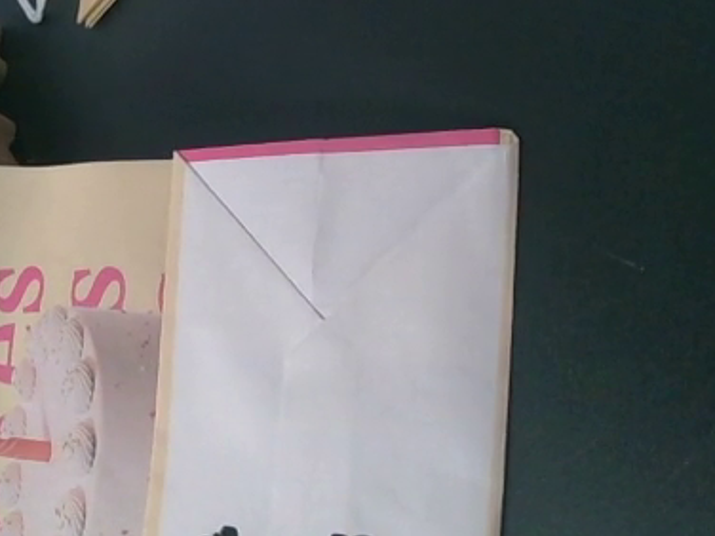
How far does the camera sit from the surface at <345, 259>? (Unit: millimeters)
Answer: 214 mm.
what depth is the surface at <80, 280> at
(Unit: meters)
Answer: 0.242 m.
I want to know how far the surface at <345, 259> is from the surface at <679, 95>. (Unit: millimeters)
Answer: 92 mm.
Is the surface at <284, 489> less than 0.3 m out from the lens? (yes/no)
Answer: Yes.
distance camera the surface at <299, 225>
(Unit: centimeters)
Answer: 21.8 cm.
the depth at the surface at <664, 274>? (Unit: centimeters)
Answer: 18.5 cm.
